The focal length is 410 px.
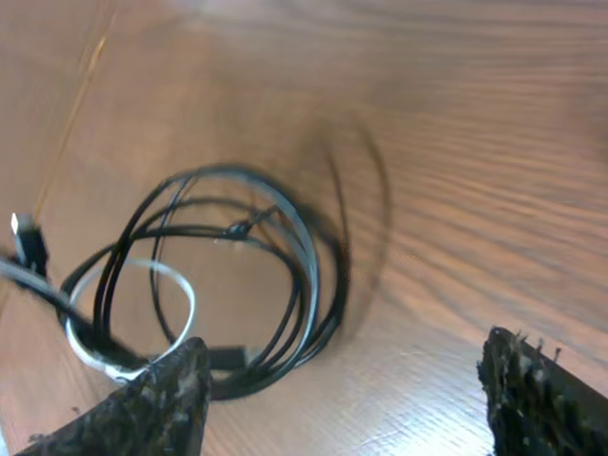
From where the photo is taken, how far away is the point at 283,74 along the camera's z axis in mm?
408

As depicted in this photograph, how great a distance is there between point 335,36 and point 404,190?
177 millimetres

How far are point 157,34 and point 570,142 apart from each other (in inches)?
24.25

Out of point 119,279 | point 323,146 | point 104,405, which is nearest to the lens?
point 104,405

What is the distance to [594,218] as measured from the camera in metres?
0.20

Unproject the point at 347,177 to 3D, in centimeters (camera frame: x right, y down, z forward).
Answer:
(3.5, -3.9, 32.0)

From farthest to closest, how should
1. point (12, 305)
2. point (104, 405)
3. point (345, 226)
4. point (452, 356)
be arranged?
point (12, 305) → point (345, 226) → point (452, 356) → point (104, 405)

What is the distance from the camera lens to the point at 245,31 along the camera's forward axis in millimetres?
475

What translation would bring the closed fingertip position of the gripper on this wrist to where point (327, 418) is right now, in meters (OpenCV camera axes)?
(0.009, 0.097, 0.187)

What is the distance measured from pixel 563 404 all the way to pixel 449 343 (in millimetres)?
188

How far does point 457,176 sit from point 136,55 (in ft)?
2.02

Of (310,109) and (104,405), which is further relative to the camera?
(310,109)

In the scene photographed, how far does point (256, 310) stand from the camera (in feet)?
1.16

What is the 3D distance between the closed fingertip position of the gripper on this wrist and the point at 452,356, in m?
0.17

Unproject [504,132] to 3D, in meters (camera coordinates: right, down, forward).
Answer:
(0.124, -0.059, 0.244)

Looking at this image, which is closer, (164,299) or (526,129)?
(526,129)

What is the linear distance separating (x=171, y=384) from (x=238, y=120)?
1.277 ft

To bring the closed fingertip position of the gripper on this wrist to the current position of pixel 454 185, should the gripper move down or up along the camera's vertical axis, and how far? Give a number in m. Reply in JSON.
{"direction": "up", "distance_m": 0.062}

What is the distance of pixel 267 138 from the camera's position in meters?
0.40

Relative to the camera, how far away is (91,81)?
0.80 metres

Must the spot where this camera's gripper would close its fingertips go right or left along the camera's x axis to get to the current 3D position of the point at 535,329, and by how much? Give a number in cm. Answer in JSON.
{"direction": "right", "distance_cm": 11.5}

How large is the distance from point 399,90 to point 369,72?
39 millimetres

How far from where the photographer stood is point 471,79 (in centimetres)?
26.8

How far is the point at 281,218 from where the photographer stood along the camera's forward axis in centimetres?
35.9

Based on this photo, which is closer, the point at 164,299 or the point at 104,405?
the point at 104,405

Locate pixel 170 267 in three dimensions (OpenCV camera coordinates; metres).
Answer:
(-0.144, 0.043, 0.459)

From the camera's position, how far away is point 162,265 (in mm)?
470
